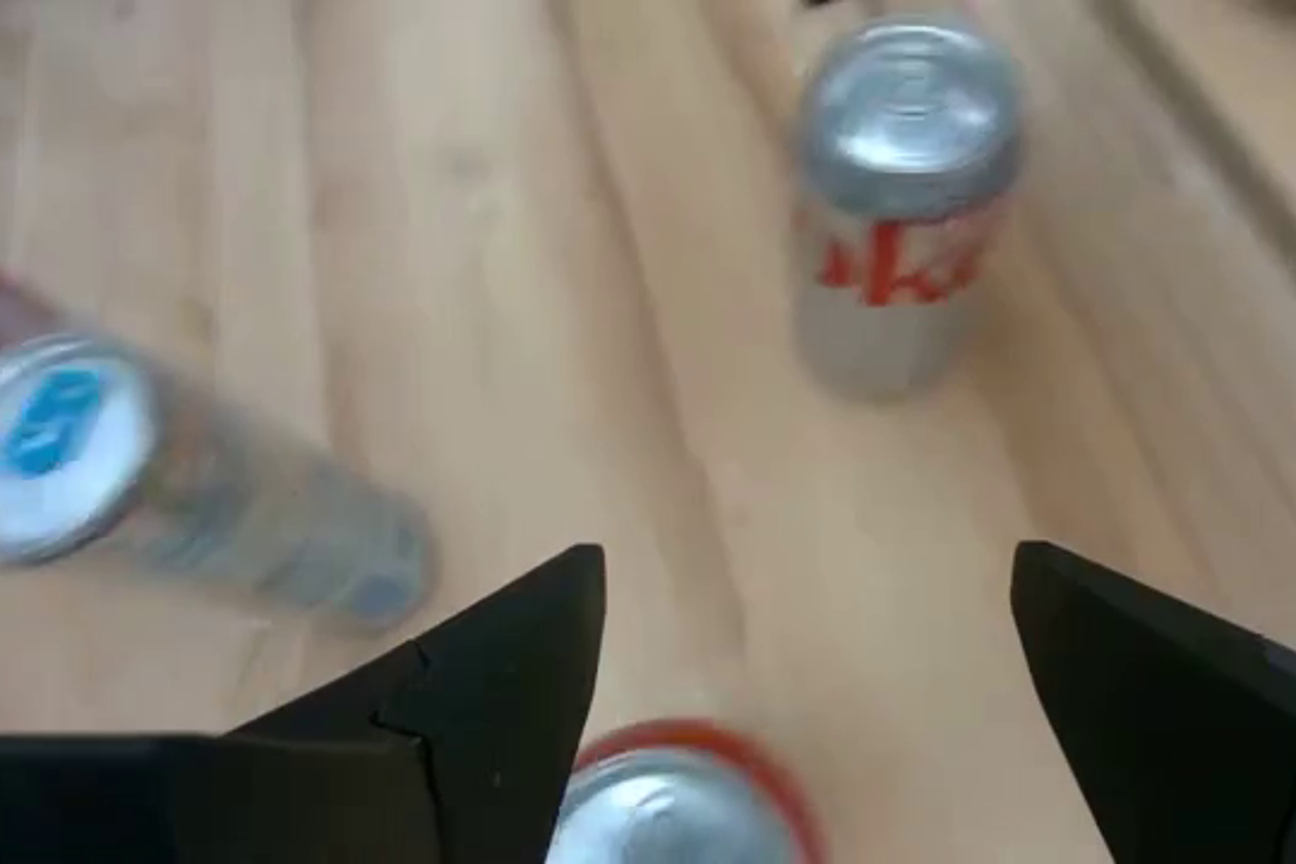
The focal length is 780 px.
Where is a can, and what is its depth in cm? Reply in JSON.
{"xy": [908, 135], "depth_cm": 19.8}
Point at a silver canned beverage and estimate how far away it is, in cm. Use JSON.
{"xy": [140, 478], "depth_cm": 16.4}
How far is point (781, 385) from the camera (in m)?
0.31
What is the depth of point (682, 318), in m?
0.32
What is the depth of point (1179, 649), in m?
0.07
